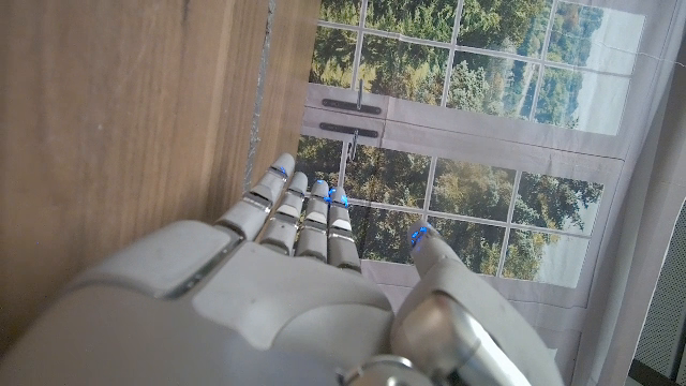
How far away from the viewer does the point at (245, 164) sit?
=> About 0.243 metres from the camera.
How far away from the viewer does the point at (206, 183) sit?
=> About 0.176 metres from the camera.
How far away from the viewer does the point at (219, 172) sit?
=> About 0.191 metres from the camera.
